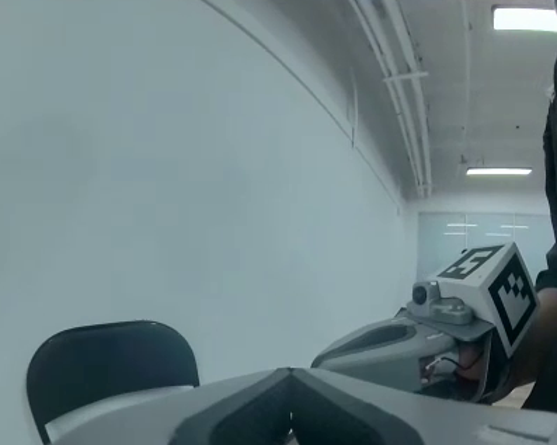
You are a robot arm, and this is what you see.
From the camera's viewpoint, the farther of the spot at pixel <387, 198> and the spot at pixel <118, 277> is the spot at pixel <387, 198>.
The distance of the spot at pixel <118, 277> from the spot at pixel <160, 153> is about 35 centimeters.
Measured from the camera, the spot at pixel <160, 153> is 56 centimeters away.
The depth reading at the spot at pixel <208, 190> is 67 centimeters.
